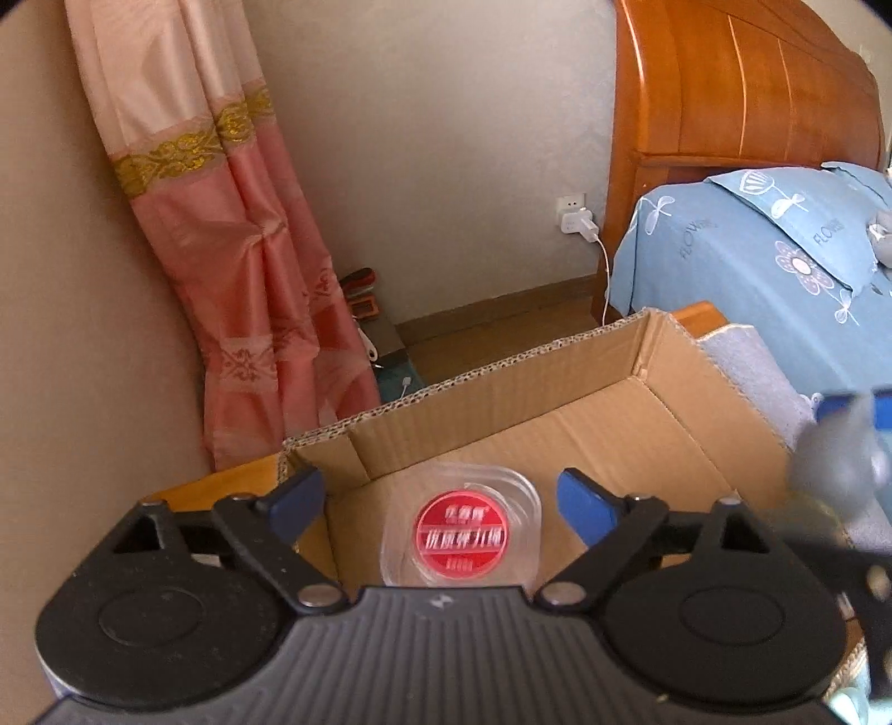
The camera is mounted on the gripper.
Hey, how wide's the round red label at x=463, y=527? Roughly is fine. 4 centimeters
